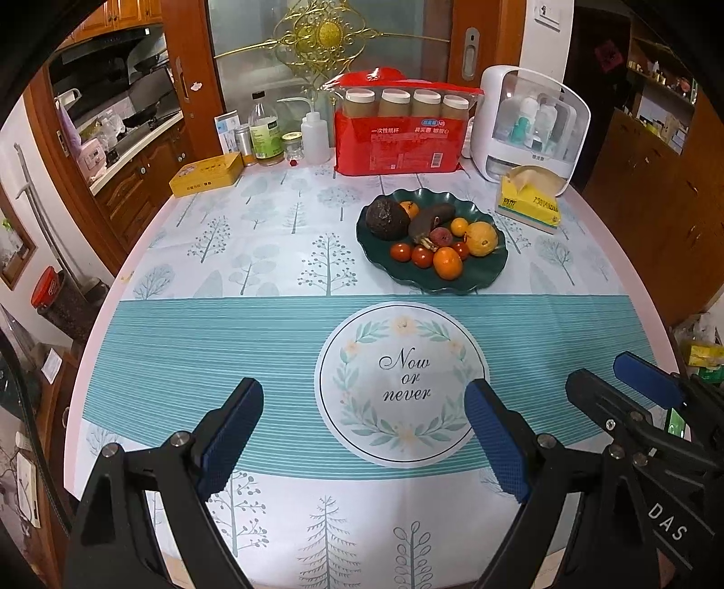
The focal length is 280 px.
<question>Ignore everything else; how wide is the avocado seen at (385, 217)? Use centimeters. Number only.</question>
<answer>7.0</answer>
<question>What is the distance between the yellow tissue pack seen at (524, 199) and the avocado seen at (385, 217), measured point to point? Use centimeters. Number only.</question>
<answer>28.9</answer>
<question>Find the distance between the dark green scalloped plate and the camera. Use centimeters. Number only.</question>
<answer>37.3</answer>
